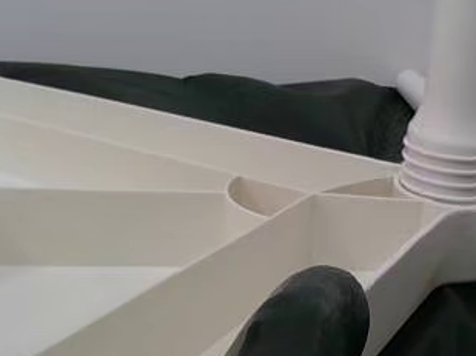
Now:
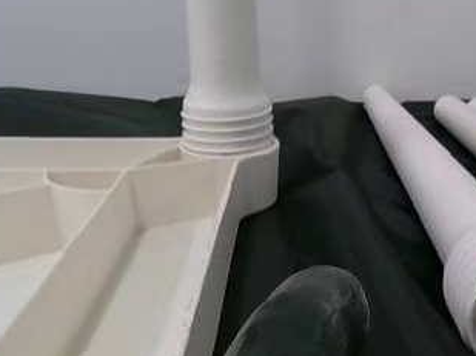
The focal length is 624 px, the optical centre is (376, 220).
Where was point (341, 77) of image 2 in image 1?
[358, 59]
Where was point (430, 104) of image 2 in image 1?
hidden
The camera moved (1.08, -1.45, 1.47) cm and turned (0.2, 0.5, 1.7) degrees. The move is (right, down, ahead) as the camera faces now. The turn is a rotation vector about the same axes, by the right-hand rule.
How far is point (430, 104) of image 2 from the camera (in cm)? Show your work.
Same point in image 1: hidden, so can't triangulate
Estimated depth ≈ 57.8 cm
